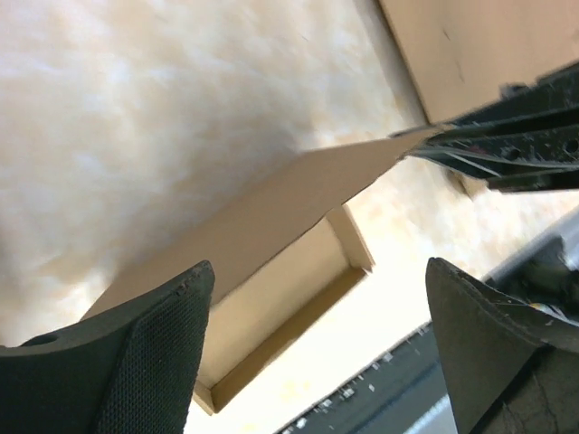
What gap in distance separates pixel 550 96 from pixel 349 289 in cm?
25.6

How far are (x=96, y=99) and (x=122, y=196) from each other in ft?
0.244

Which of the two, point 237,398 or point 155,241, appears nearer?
point 155,241

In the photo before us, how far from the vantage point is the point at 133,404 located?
3.45 inches

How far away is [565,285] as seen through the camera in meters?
0.509

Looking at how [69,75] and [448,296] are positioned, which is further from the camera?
[69,75]

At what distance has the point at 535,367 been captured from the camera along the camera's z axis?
7.0 centimetres

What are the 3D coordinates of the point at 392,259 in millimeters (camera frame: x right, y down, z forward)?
(121, 49, 452)

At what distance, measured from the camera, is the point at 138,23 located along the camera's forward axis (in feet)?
1.008

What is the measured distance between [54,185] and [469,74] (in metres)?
0.427

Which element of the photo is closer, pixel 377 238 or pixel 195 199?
pixel 195 199

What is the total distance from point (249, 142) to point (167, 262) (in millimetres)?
130

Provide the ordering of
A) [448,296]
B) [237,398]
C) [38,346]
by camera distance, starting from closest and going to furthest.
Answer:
1. [38,346]
2. [448,296]
3. [237,398]

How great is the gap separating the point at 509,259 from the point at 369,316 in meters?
0.268

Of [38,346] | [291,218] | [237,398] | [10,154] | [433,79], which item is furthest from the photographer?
[433,79]

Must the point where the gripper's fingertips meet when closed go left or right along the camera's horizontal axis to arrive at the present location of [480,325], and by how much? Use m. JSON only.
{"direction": "right", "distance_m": 0.035}

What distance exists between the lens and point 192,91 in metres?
0.331

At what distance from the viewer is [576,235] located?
639 millimetres

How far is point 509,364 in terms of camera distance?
3.12 inches

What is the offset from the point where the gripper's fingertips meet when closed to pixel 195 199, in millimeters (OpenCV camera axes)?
(-92, -34, 194)

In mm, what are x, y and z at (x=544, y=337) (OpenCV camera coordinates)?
(51, 24, 74)

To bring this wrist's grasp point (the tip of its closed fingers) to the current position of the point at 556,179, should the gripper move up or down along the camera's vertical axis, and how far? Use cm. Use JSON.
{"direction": "up", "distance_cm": 4.3}

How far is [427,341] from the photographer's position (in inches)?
19.43

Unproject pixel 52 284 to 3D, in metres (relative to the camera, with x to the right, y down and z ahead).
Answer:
(-0.174, 0.050, 0.301)

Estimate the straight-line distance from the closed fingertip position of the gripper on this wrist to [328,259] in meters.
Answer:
0.263

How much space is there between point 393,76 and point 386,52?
26 mm

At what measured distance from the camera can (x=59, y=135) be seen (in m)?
0.293
